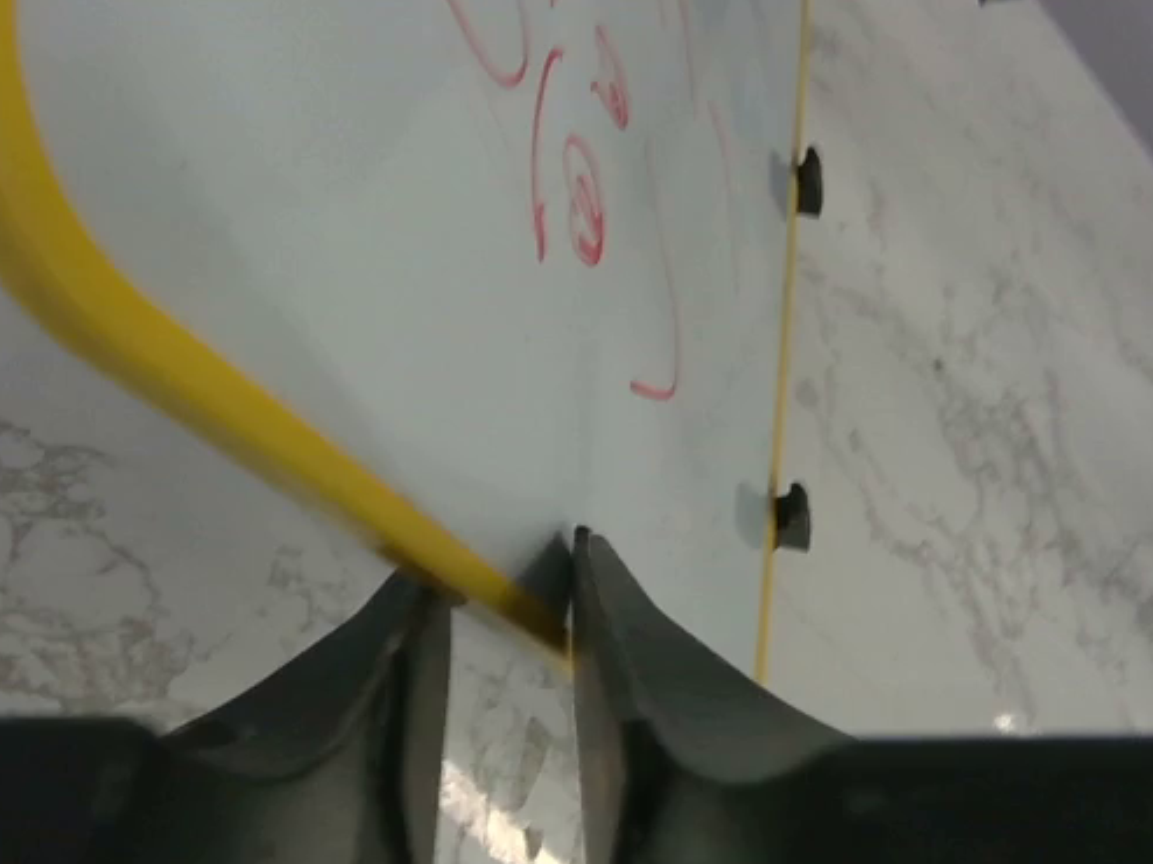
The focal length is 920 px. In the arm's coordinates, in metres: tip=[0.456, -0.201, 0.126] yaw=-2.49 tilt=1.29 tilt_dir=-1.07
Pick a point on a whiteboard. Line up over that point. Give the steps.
Whiteboard: at (437, 143)
Where the gripper would land: (509, 553)
Error right in the image ≈ -0.030 m
Error up in the image ≈ 0.043 m
Image right, in the arm's axes = (cos(yaw), sin(yaw)) = (cos(-2.49), sin(-2.49)) = (-0.795, -0.606)
Image up, in the arm's axes = (-sin(yaw), cos(yaw)) = (0.606, -0.795)
Move = error right * image right + error up * image up = -0.030 * (-0.795, -0.606) + 0.043 * (0.606, -0.795) = (0.050, -0.016) m
Target = tip + move = (0.456, -0.201) + (0.050, -0.016) = (0.506, -0.217) m
Distance to move = sqrt(0.050^2 + (-0.016)^2) = 0.052 m
Lined up before moving (within 0.02 m)? 0.052 >= 0.02, so no
